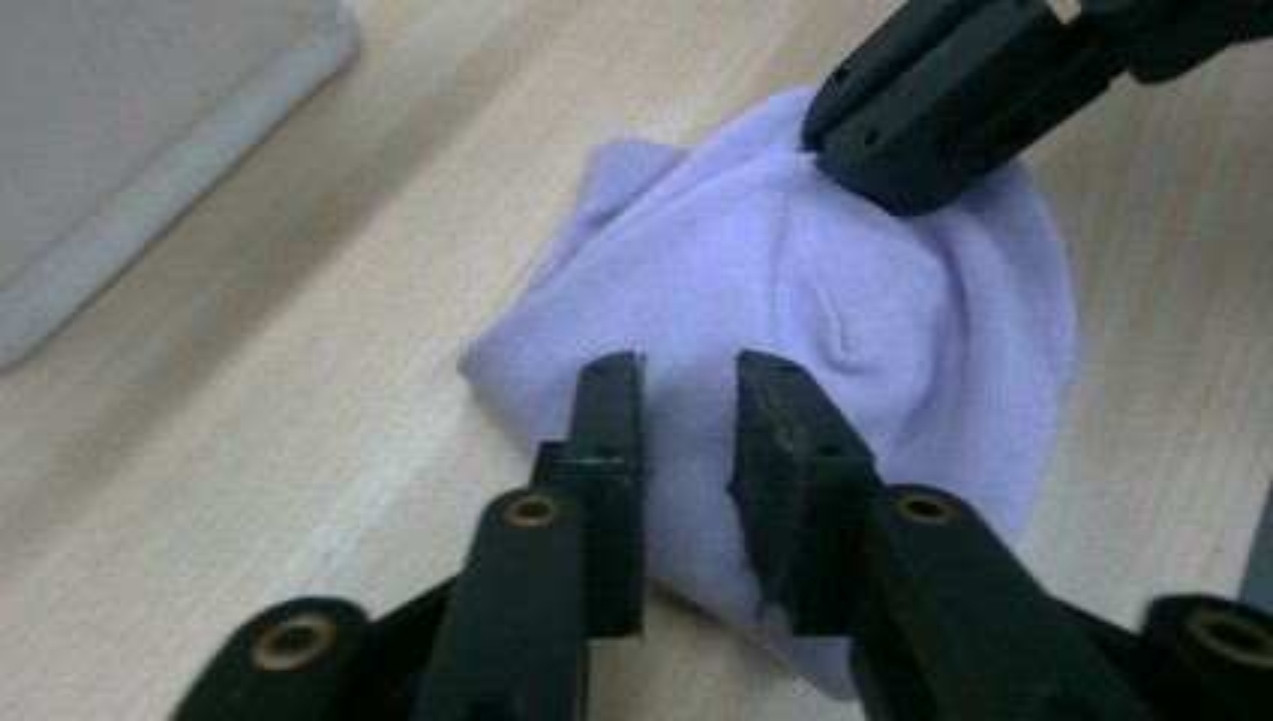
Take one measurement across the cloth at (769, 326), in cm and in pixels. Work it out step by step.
Actual size ≈ 9.5 cm
Opposite edges: (581, 200), (1027, 500)
Size in pixels = √((1027 - 581)² + (500 - 200)²) = 538 px
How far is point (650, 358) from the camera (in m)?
0.099
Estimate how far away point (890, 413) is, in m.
0.100
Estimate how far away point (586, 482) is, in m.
0.073
